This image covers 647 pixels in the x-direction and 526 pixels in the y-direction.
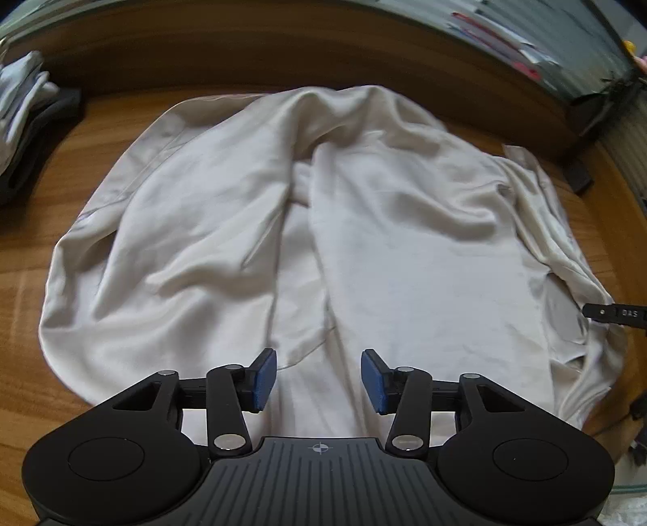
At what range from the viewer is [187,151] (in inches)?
7.56

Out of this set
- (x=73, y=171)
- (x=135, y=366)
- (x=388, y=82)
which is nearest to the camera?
(x=135, y=366)

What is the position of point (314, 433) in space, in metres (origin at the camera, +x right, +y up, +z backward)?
(-0.004, -0.083, -0.151)

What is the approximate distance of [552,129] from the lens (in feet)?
1.174

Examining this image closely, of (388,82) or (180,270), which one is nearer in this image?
(180,270)

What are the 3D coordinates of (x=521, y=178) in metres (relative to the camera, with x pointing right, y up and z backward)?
(0.246, 0.125, -0.302)

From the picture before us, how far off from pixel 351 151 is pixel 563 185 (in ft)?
1.420

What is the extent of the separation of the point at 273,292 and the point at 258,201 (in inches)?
2.44

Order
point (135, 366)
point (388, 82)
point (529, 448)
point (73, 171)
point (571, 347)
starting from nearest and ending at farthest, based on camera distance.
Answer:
point (529, 448)
point (135, 366)
point (73, 171)
point (571, 347)
point (388, 82)

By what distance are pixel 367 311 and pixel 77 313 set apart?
0.182m

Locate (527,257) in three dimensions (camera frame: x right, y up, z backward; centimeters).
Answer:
(20.8, 2.2, -25.5)

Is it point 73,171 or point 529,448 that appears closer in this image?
point 529,448

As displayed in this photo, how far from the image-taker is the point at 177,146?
0.204 meters

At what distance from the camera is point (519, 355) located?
204 mm

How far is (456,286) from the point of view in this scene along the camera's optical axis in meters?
0.212

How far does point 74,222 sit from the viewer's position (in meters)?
0.165

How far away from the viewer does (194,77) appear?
0.256 m

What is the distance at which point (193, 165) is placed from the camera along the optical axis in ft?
0.614

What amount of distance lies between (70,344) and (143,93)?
0.255 meters

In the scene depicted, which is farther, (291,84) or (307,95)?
(291,84)

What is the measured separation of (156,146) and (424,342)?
245 mm

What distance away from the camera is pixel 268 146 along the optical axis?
0.208 meters

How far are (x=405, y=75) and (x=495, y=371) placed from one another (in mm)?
328
